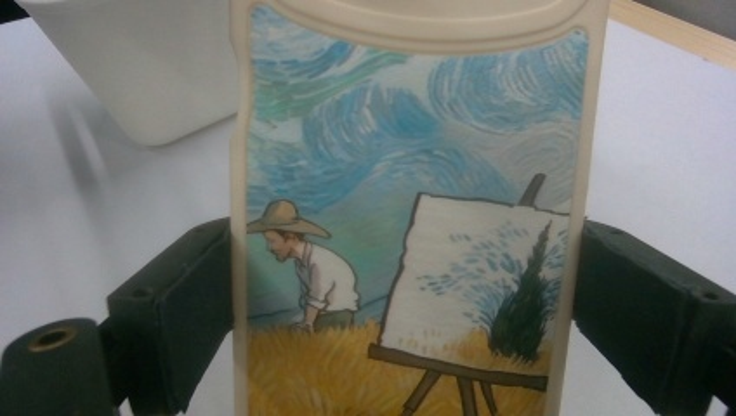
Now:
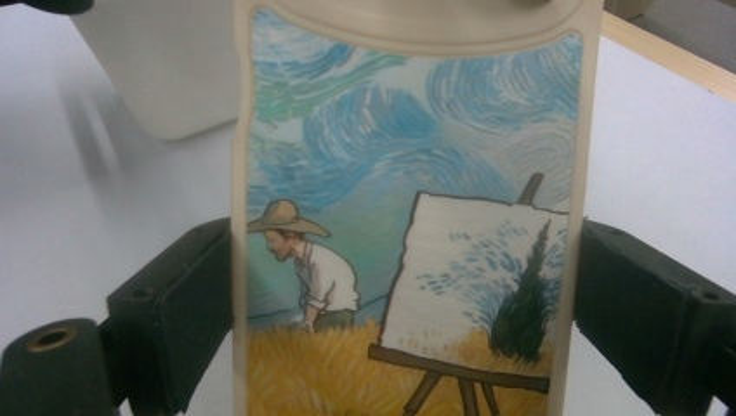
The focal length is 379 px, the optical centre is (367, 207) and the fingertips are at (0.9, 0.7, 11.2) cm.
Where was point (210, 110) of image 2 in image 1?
[194, 113]
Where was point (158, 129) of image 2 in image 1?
[143, 134]
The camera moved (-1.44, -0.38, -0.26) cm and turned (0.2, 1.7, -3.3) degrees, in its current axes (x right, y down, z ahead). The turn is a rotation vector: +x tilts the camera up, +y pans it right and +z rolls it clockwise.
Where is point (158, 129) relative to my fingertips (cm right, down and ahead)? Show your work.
Match in image 1: (143, 134)
Lens distortion: small
Corrected for the turn = (143, 134) rotated by (-0.2, -1.7, 3.3) degrees = (132, 121)
Parallax in x = 132 - 158 = -26 px
Pixels from centre = 132 - 367 = -235 px
Depth = (focal length * move right - pixels from centre * move ahead) / parallax = (379 * (-1.44) - (-235) * (-0.26)) / (-26) = (-545.76 - 61.1) / (-26) = -606.86 / (-26) = 23.3 cm
Right of the camera = (x - centre x) * depth / focal length = (158 - 367) * 23.3 / 379 = -12.8 cm
Down from the camera = (y - centre y) * depth / focal length = (129 - 207) * 23.3 / 379 = -4.8 cm
From the fingertips = (right, down, depth) - fingertips = (-12.8, -4.8, 23.3) - (0.9, 0.7, 11.2) = (-13.7, -5.5, 12.1) cm
Between the fingers? no
